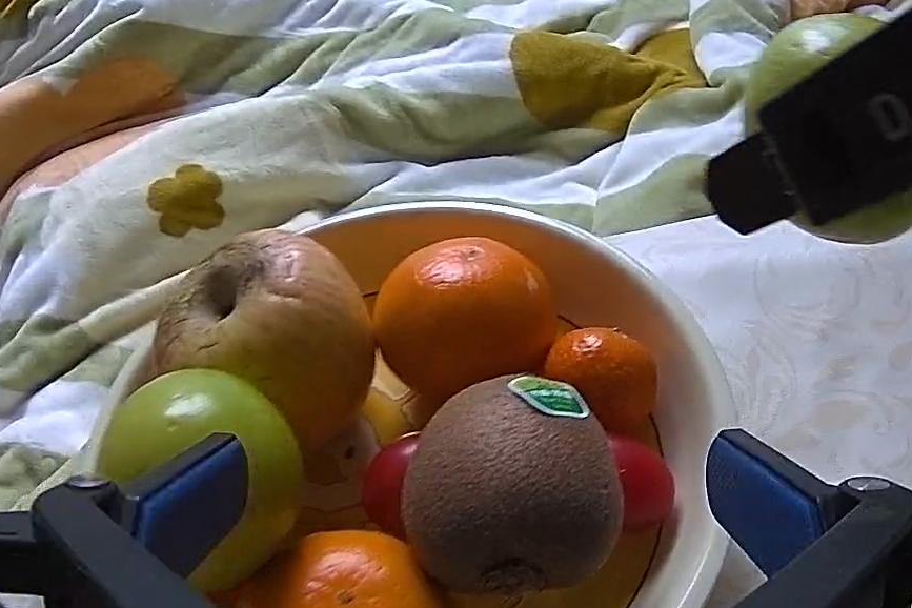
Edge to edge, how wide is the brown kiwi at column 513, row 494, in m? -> Best guess: 0.050 meters.
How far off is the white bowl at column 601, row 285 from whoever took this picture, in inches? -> The white bowl at column 601, row 285 sits about 10.1 inches away.
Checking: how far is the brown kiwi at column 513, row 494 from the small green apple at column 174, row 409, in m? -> approx 0.079 meters
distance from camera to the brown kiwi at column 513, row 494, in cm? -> 16.8 centimeters.
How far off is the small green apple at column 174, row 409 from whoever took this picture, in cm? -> Approximately 16.8 centimeters.
